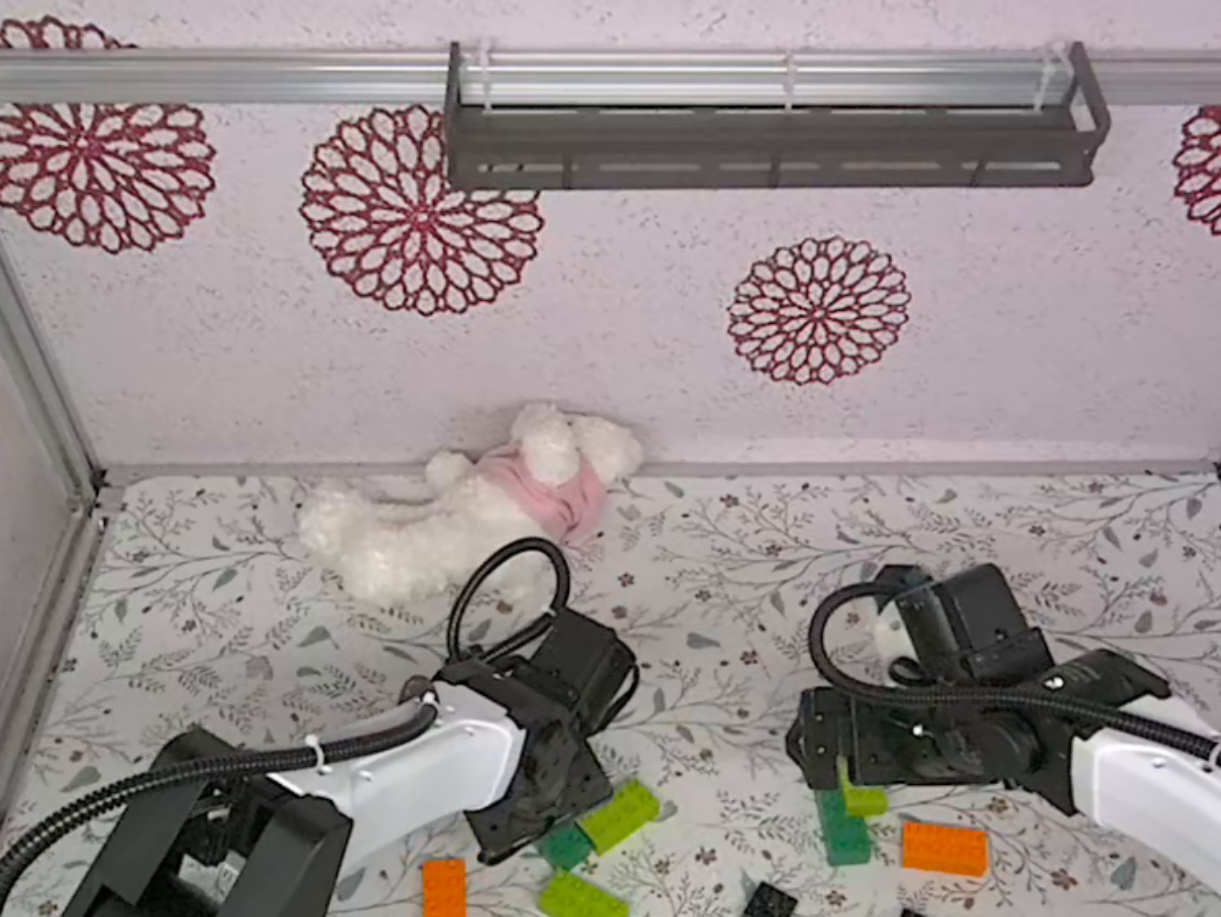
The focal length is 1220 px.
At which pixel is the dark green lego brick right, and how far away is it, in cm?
(848, 833), 96.7 cm
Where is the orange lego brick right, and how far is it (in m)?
(930, 848), 0.959 m
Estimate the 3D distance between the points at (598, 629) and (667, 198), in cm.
43.9
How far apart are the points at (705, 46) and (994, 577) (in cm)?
50.2
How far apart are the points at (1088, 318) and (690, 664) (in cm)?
49.8
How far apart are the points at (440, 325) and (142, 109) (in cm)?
30.5
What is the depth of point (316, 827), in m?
0.513
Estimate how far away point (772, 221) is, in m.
1.067
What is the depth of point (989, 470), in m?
1.261
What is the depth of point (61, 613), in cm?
116.4
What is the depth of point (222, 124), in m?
0.993
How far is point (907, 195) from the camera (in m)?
1.050
